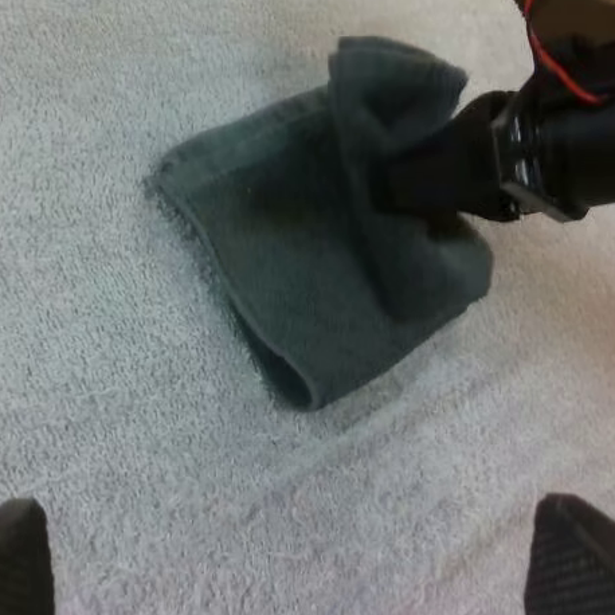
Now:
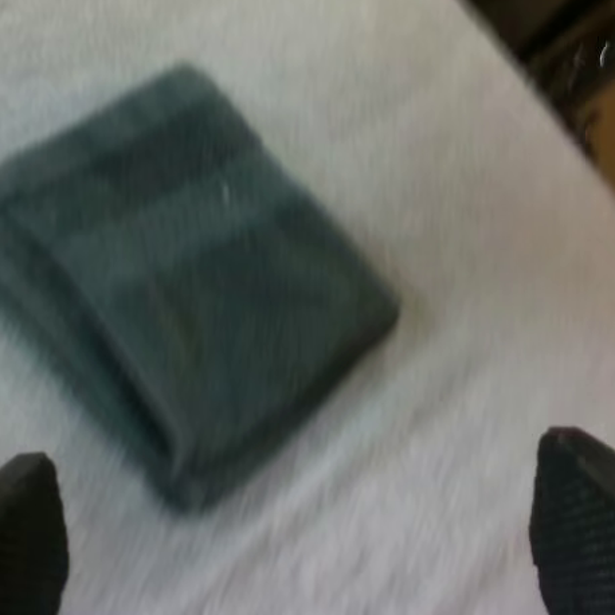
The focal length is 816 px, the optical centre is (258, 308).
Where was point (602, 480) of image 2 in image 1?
on the gripper
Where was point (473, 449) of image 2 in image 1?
[514, 418]
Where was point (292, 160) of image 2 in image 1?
hidden
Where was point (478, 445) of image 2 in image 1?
[518, 416]
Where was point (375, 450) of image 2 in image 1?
[438, 399]
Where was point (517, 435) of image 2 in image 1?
[549, 416]
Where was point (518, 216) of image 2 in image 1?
hidden
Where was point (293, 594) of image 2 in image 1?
[366, 494]
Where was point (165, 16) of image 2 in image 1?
out of view
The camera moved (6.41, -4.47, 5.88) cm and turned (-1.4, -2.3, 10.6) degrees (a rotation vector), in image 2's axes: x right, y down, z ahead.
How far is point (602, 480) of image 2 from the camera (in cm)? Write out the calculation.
Same point in image 1: it moves with the camera, so can't triangulate
Depth ≈ 8.4 cm
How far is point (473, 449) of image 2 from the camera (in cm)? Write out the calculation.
Same point in image 1: (514, 418)
Lens distortion: small
Without the rotation = (514, 418) rotated by (1.4, 2.3, -10.6) degrees = (564, 347)
Disparity in y = 347 − 449 = -102 px
Pixels from centre = 347 − 308 = 39 px
Depth = (focal length × move down − pixels from centre × move ahead) / disparity = (816 × (-4.47) − 39 × 5.88) / (-102) = (-3647.52 − 229.32) / (-102) = -3876.84 / (-102) = 38.0 cm
